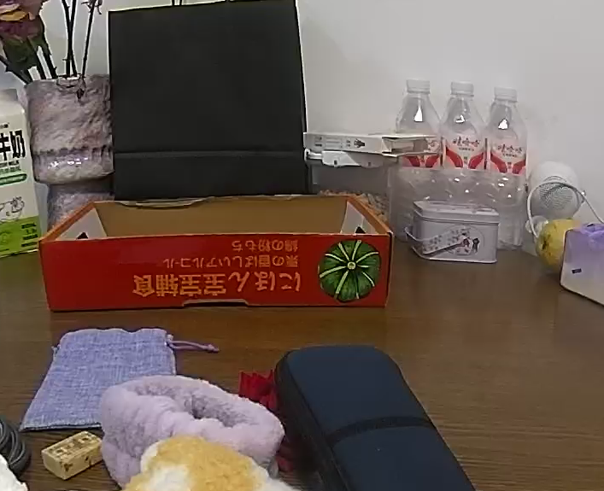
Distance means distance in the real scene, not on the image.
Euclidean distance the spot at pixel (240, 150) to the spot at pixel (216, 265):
10.7 inches
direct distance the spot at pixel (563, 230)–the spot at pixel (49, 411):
24.2 inches
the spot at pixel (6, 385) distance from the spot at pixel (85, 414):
3.7 inches
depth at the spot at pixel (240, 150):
31.6 inches
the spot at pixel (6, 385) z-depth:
16.5 inches
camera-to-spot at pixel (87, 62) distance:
35.1 inches
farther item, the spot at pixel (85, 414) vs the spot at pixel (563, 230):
the spot at pixel (563, 230)
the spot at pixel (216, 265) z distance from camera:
22.5 inches
